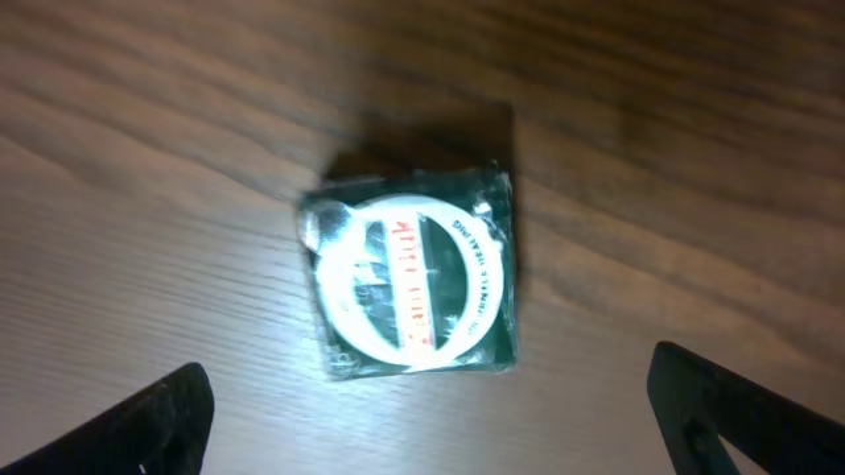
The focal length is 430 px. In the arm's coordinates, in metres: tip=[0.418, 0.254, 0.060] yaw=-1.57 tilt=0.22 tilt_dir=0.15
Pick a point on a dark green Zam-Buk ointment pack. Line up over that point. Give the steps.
Dark green Zam-Buk ointment pack: at (409, 236)
Where the gripper would land: (422, 323)
Offset right in the picture ≈ -0.004 m
Offset up in the picture ≈ 0.027 m
Picture right, in the arm's axes = (cos(yaw), sin(yaw)) = (cos(-1.57), sin(-1.57)) = (0.001, -1.000)
Picture up, in the arm's axes = (-sin(yaw), cos(yaw)) = (1.000, 0.001)
Move = offset right · picture right + offset up · picture up = -0.004 · (0.001, -1.000) + 0.027 · (1.000, 0.001) = (0.027, 0.004) m
Goal = tip + move = (0.418, 0.254) + (0.027, 0.004) = (0.445, 0.258) m
Length of the move = √(0.027² + 0.004²) = 0.027 m
Lined up before moving (within 0.02 m)? 0.027 ≥ 0.02, so no
